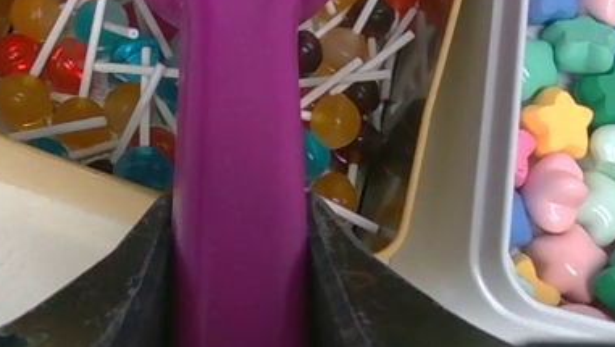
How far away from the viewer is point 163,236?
0.117 metres

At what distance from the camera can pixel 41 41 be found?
19.6cm

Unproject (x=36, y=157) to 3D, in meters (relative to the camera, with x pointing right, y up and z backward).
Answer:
(-0.064, 0.004, -0.159)

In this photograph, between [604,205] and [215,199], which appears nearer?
[215,199]

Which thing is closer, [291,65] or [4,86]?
[291,65]

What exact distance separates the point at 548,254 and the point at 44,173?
144 mm

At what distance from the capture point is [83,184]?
0.556ft

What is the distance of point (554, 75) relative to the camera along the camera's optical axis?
229 millimetres

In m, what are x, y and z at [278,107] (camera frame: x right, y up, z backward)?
(-0.006, 0.013, -0.132)

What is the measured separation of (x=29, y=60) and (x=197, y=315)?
0.379 ft

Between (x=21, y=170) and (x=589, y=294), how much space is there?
0.164m

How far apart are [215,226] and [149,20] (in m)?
0.101

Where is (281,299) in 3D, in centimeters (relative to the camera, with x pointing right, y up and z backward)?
(-0.5, -2.0, -11.6)

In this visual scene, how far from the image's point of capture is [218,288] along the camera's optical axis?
11.5cm

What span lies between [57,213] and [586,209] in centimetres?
15.7

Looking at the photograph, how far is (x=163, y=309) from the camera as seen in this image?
10.4cm

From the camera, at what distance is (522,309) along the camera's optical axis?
16.0 centimetres

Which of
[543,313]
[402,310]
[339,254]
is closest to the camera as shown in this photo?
[402,310]

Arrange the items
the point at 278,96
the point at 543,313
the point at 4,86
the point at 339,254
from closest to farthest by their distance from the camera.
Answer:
the point at 339,254 → the point at 278,96 → the point at 543,313 → the point at 4,86

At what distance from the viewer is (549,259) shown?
212 millimetres

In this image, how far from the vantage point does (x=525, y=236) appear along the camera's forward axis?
21.3 centimetres

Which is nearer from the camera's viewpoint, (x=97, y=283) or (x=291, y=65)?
(x=97, y=283)

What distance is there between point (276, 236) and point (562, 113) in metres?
0.135
